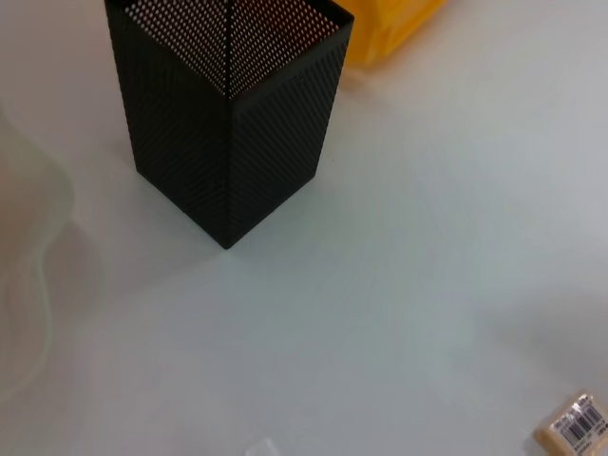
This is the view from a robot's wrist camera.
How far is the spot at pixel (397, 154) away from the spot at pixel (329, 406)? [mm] Best guess: 155 mm.
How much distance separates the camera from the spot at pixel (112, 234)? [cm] 29.3 cm.
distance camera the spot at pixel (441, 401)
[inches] Depth: 10.6 in.
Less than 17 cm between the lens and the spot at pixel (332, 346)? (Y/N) N.
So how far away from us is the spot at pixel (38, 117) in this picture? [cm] I'd say 32.4 cm.
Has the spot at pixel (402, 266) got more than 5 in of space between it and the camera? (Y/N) Y.
